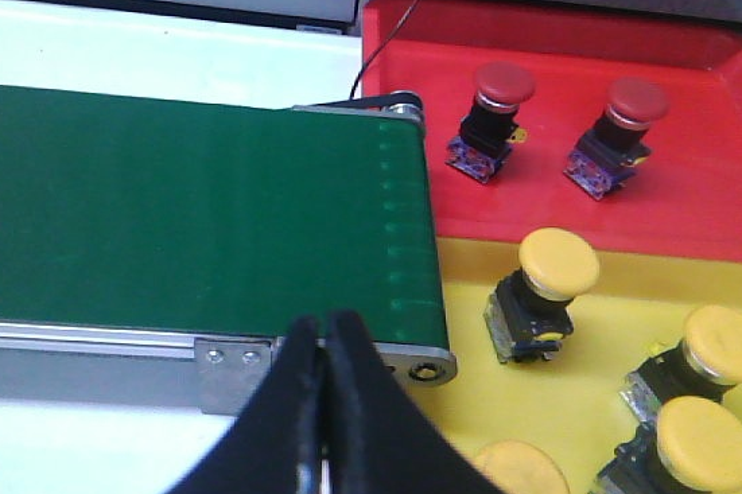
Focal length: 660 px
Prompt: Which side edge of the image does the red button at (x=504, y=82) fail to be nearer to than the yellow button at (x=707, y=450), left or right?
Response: right

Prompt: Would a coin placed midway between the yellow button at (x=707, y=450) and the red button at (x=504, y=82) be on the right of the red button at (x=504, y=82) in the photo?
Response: yes

